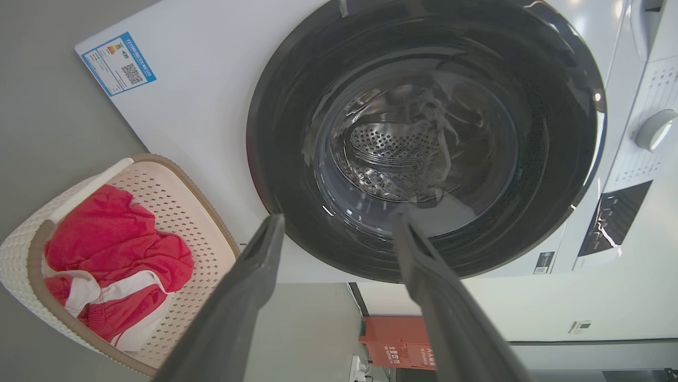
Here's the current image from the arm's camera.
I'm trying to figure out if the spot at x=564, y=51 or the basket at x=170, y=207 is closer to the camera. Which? The spot at x=564, y=51.
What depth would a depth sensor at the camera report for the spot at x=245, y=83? 42.5 cm.
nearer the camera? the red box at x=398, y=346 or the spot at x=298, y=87 The spot at x=298, y=87.
